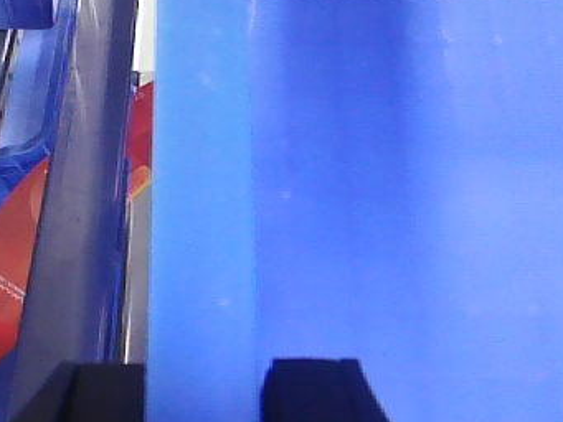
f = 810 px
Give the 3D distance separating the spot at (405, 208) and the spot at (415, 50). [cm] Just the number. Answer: 6.4
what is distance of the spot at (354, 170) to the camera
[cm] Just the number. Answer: 30.2
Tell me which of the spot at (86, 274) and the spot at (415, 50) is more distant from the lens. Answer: spot at (86, 274)
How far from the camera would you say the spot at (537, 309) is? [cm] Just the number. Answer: 28.3
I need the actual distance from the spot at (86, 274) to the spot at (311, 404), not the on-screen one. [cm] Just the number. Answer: 29.9
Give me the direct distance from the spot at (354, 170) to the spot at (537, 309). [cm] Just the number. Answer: 7.7
